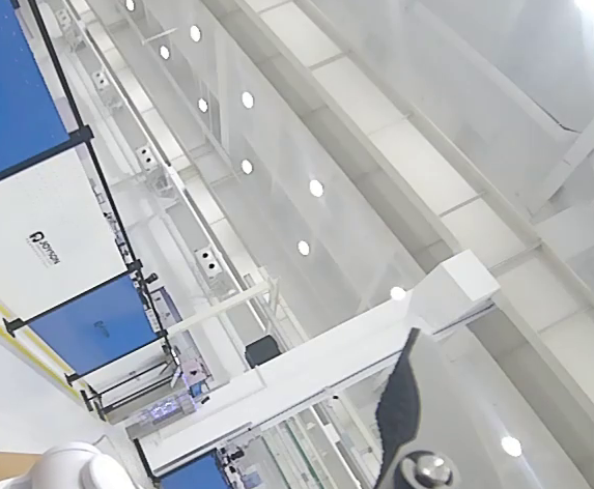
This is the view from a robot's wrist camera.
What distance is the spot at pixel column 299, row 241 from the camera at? It's 7.812 m away.
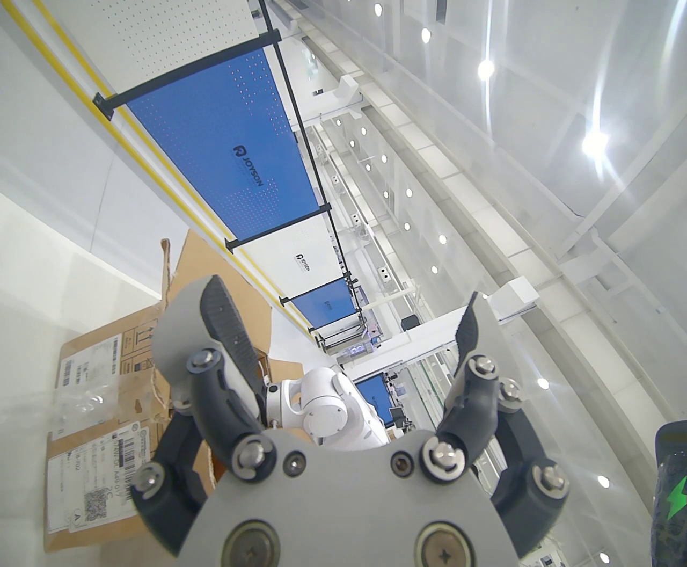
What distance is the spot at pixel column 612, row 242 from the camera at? It's 3.526 m away.
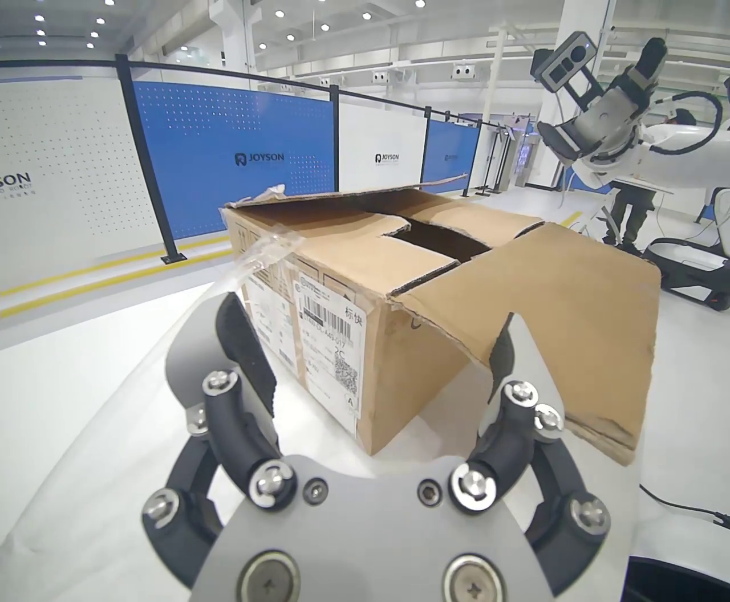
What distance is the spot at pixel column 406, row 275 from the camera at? It's 0.168 m away.
